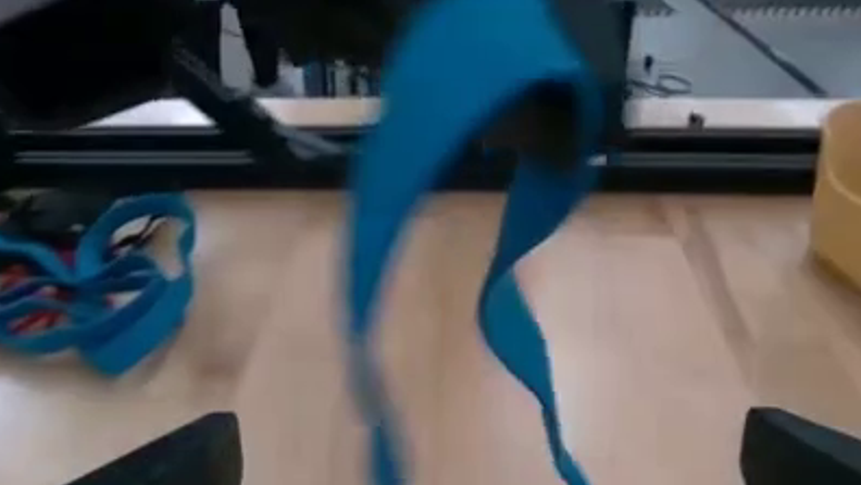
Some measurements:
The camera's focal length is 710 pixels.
### How far would my fingertips travel in a straight line to get to the blue strip at (485,48) (millimetres)?
58

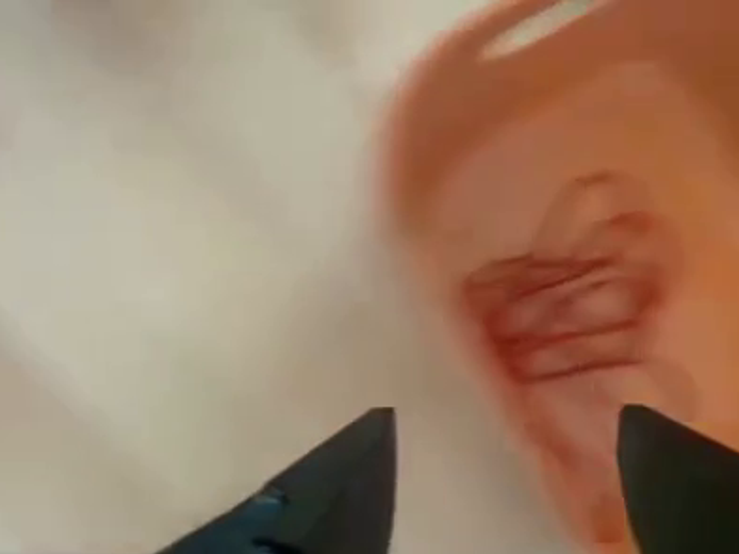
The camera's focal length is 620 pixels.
### How far would my fingertips travel in a straight line to get to the orange basket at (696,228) (millimetres)?
166

